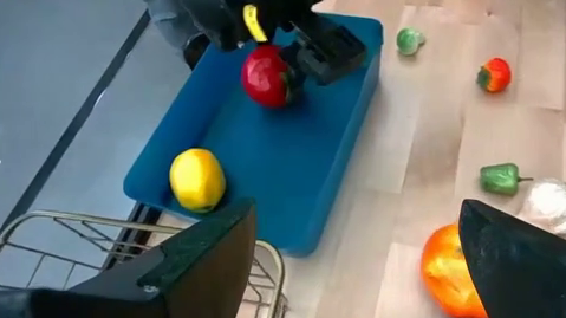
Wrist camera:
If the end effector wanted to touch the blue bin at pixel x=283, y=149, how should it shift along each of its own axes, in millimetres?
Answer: left by 60 mm / down by 89 mm / forward by 297 mm
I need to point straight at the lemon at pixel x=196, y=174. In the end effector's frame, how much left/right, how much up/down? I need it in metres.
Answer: left by 0.136 m / down by 0.093 m
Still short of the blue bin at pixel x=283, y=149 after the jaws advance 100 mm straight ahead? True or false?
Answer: true
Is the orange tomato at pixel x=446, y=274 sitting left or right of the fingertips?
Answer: right
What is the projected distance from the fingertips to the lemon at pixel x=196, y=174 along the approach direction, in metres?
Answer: approx. 0.239 m
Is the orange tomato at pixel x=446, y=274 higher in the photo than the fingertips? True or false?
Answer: false
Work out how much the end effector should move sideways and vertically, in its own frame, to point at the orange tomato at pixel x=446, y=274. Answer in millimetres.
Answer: right by 76 mm / down by 127 mm
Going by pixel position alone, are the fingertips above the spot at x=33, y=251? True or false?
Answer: true
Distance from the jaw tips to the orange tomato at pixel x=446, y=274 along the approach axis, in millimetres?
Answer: approx. 135 mm
